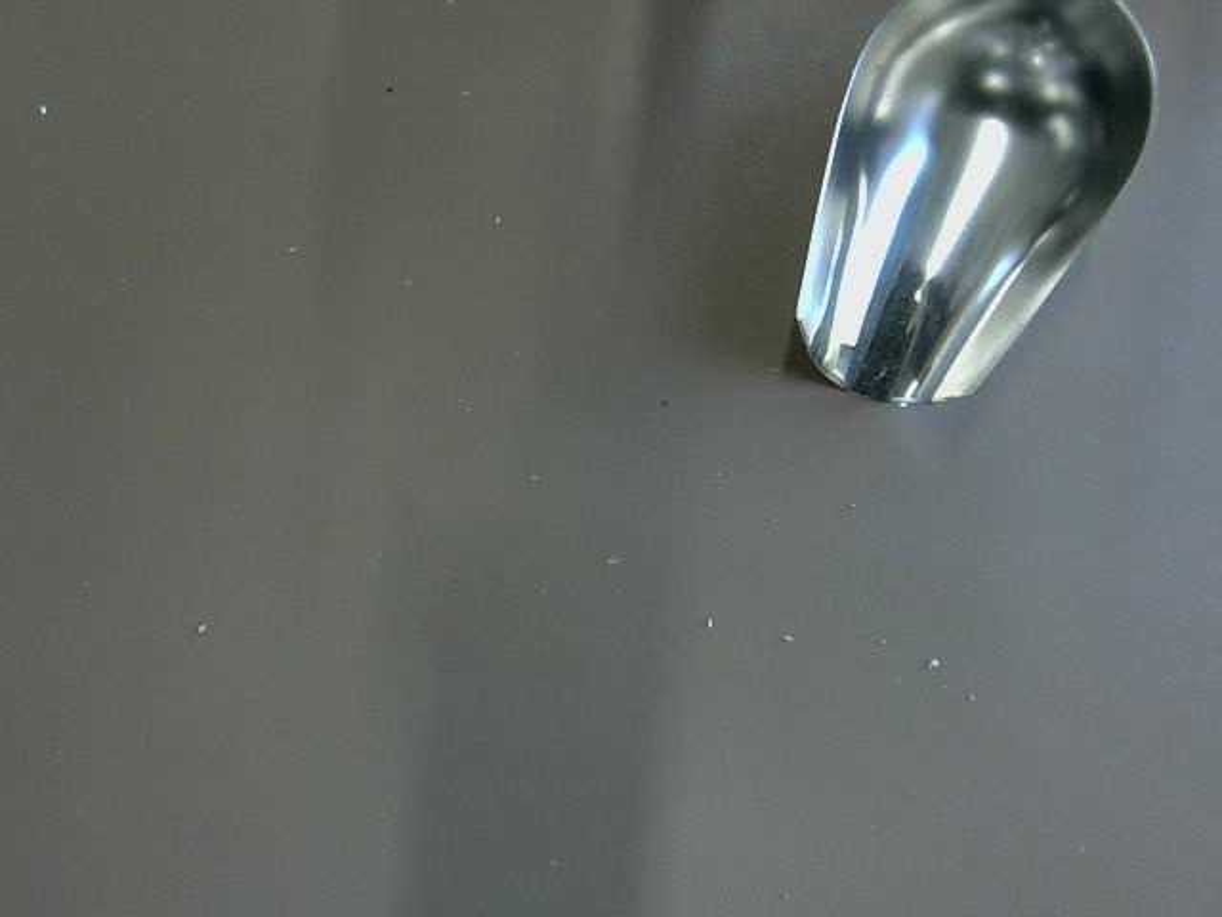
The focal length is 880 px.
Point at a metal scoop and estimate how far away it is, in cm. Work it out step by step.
Pixel: (990, 134)
Endpoints: (829, 160), (1096, 223)
Size in pixels = √((1096 - 829)² + (223 - 160)²) = 274 px
True size ≈ 9.2 cm
Depth = focal length · true size / size in pixels = 880 · 9.2 / 274 = 29.5 cm
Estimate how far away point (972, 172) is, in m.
0.308
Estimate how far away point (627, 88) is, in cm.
34.2
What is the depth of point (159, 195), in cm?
35.8
